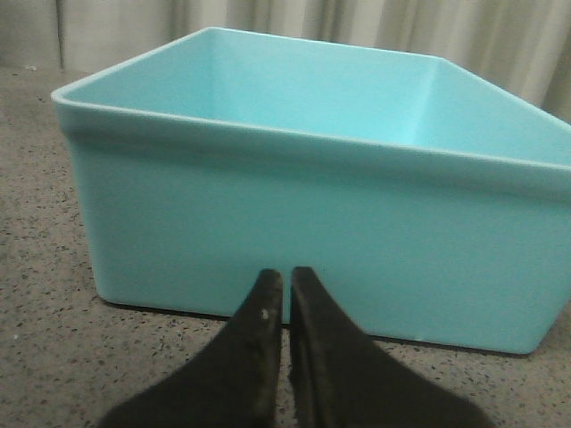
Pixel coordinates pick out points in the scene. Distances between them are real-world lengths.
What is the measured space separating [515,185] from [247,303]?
0.429 ft

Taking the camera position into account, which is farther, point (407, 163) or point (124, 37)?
point (124, 37)

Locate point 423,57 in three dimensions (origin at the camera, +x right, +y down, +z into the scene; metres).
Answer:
(0.139, -0.140, 0.448)

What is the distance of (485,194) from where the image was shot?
176 millimetres

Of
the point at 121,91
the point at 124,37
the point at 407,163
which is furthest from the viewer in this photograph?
the point at 124,37

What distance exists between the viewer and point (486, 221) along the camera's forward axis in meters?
0.182

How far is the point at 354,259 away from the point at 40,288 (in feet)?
0.531

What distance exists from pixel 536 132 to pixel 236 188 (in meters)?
0.184

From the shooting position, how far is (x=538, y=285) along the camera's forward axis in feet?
0.644

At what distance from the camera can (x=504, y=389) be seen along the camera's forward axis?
0.676 feet

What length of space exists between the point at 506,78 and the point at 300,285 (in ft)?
2.229

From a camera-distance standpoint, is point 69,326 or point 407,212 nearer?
point 407,212

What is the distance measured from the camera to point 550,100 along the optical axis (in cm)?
66.5

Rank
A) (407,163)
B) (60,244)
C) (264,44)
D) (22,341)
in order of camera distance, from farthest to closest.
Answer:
(264,44) → (60,244) → (22,341) → (407,163)

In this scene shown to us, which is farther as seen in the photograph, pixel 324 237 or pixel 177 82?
pixel 177 82

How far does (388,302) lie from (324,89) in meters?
0.305

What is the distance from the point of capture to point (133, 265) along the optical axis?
204 millimetres

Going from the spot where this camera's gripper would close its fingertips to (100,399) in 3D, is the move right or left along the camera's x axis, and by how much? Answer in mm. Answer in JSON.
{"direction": "left", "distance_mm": 74}

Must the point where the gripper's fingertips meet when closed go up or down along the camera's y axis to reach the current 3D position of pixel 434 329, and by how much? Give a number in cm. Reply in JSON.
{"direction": "down", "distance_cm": 3.1}

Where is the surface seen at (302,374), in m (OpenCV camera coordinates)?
(0.003, 0.034, 0.084)

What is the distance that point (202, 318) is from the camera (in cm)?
22.2

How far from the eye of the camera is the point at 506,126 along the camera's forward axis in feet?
0.951

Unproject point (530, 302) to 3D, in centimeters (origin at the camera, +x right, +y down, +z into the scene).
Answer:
(11.0, 4.8, 20.1)

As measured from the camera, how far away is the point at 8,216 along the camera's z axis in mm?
285

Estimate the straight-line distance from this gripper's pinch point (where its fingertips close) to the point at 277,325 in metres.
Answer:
0.034

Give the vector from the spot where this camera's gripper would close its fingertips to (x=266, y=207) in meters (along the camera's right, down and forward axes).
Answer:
(-0.008, -0.028, 0.069)

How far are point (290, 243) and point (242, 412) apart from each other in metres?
0.141
